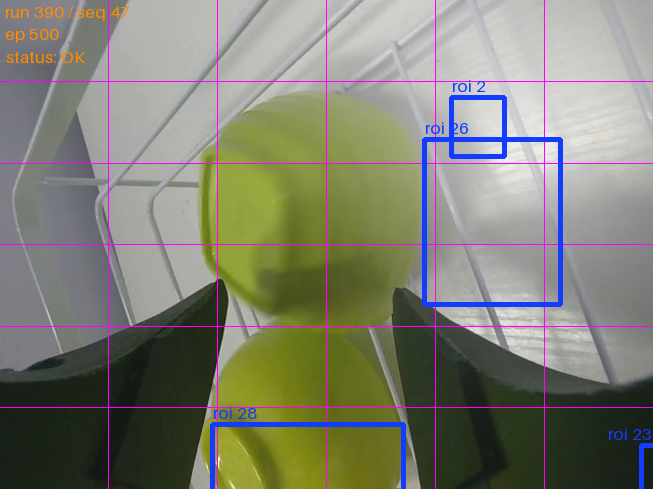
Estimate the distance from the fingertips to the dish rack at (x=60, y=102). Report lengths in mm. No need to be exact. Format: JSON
{"estimate_mm": 103}
